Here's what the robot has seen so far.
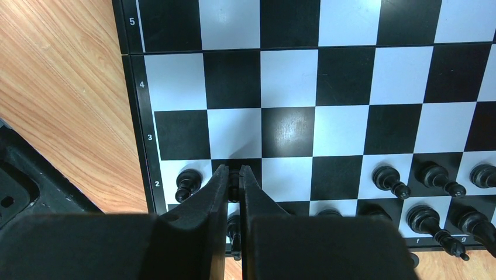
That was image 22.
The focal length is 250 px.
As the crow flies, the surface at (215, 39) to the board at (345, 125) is 8.9 cm.
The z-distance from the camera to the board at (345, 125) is 14.9 cm.
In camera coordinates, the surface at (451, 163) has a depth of 15.7 cm.
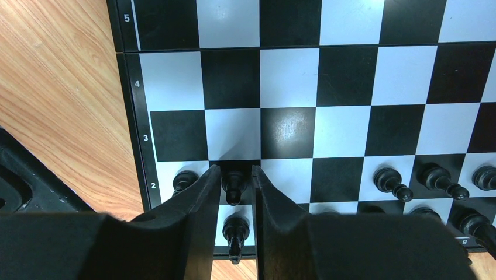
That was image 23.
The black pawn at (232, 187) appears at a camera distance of 14.8 cm.
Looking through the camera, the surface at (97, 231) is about 3.4 cm away.
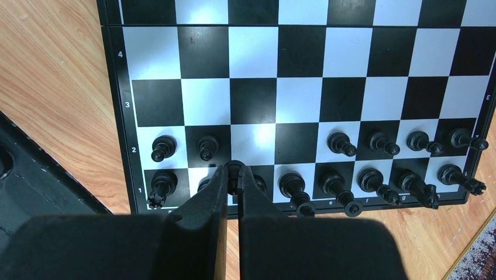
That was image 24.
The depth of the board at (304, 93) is 17.2 cm.
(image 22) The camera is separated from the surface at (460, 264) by 20.4 cm.
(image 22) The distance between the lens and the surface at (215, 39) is 13.5 cm.
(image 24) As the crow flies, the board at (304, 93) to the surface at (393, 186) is 11.1 cm.
